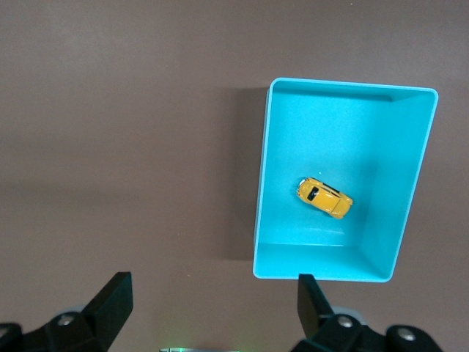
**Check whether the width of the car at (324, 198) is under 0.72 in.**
no

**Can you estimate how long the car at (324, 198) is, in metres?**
0.101 m

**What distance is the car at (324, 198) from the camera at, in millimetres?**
504 mm

